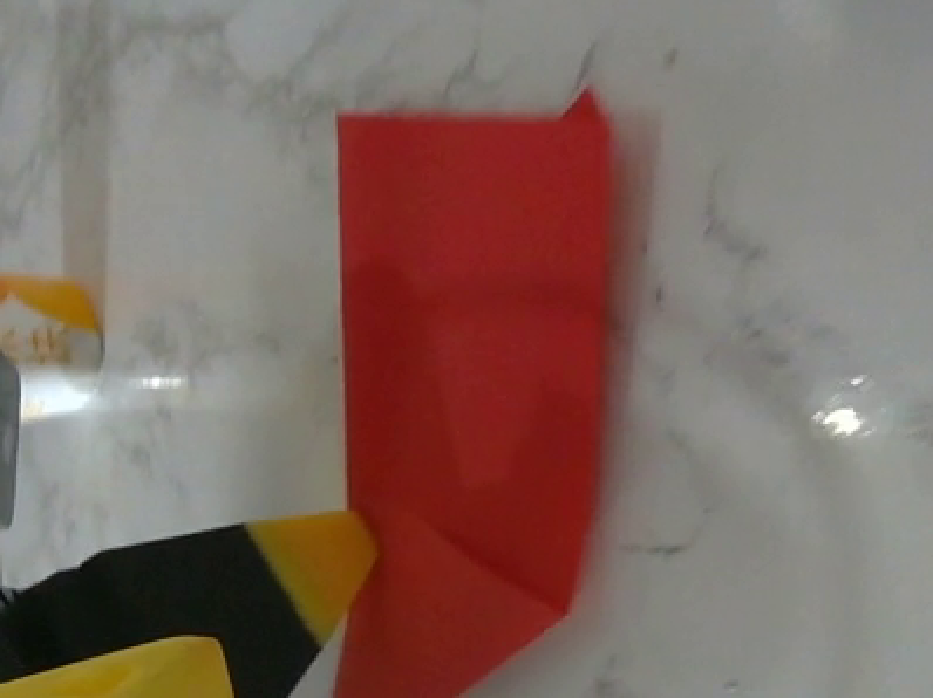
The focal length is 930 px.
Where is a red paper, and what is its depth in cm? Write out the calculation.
Position in the image: (474, 216)
Opposite edges: (467, 687), (476, 118)
Apparent size = sqrt((476 - 467)**2 + (687 - 118)**2) = 569 px
True size ~ 13.7 cm
Distance = focal length * true size / apparent size = 930 * 13.7 / 569 = 22.4 cm
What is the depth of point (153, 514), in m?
0.382
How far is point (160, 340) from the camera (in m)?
0.368
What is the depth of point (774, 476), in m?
0.161
